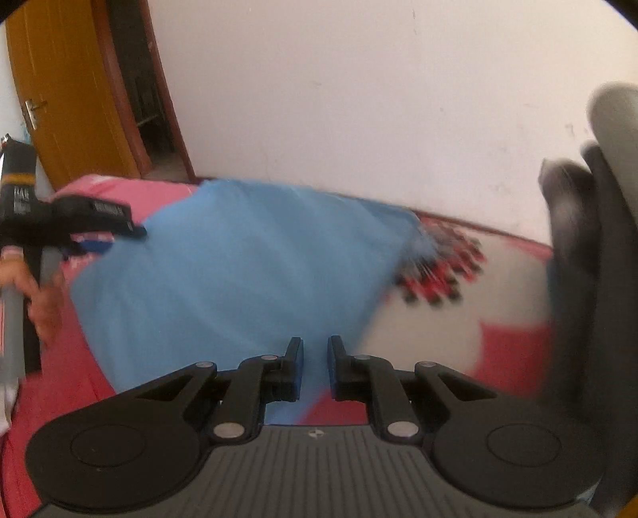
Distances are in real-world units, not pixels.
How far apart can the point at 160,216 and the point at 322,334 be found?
0.275 m

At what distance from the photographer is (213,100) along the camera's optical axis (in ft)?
3.821

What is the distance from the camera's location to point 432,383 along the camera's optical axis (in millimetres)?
73

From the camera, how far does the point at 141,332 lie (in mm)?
203

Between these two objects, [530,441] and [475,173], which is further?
[475,173]

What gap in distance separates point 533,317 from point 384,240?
13.4cm

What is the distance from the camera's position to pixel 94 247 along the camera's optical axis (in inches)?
10.83

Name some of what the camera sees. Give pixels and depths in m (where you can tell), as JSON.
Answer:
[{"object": "blue cloth", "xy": [247, 263], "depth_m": 0.244}, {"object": "orange door", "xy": [76, 100]}]

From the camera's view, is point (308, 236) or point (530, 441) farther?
point (308, 236)

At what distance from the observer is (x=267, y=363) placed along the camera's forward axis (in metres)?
0.092

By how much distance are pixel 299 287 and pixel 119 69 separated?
248.0 cm

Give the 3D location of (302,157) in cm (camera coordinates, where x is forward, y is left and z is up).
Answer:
(116.9, 6.1, 47.5)

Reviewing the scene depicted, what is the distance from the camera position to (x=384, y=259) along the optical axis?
0.736 feet

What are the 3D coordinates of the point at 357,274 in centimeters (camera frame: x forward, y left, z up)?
(21.7, -3.0, -0.2)

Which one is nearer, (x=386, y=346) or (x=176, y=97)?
(x=386, y=346)

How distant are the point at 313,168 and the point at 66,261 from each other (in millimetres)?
1026

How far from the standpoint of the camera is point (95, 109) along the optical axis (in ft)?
4.630

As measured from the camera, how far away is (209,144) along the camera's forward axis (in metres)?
1.388
